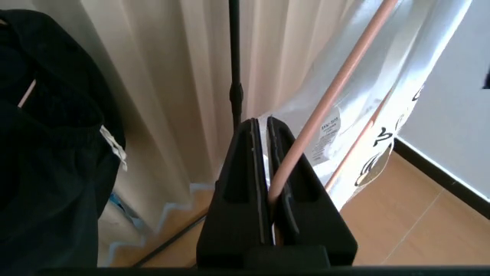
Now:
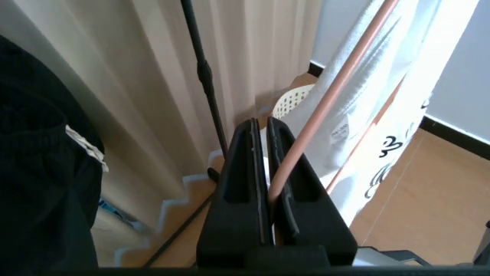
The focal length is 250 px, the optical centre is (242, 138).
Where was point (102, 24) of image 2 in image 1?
[151, 32]
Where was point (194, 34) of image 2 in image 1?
[235, 58]
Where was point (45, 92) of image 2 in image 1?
[89, 88]
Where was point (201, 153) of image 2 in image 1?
[213, 163]
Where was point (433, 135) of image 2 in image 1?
[450, 193]
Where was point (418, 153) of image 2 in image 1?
[431, 209]
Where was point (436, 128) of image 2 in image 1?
[454, 187]
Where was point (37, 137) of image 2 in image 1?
[76, 133]
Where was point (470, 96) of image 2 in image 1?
out of view
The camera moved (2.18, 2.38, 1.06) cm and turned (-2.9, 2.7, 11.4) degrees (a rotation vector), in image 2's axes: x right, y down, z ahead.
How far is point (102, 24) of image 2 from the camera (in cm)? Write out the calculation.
In image 1: (151, 32)
Lens distortion: small
With the camera's turn undone = (151, 32) rotated by (2.9, -2.7, -11.4) degrees = (114, 37)
Parallax in y = 37 − 24 = 13 px
Pixels from centre = 37 − 138 = -101 px
Depth = (focal length × move down − pixels from centre × move ahead) ÷ parallax = (250 × 2.38 − (-101) × 1.06) ÷ 13 = (595 − (-107.06)) ÷ 13 = 702.06 ÷ 13 = 54.0 cm
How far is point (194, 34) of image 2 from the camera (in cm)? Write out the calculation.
In image 1: (235, 58)
Lens distortion: small
With the camera's turn undone = (235, 58) rotated by (2.9, -2.7, -11.4) degrees = (206, 48)
Parallax in y = 48 − 34 = 14 px
Pixels from centre = 48 − 138 = -90 px
Depth = (focal length × move down − pixels from centre × move ahead) ÷ parallax = (250 × 2.38 − (-90) × 1.06) ÷ 14 = (595 − (-95.4)) ÷ 14 = 690.4 ÷ 14 = 49.3 cm
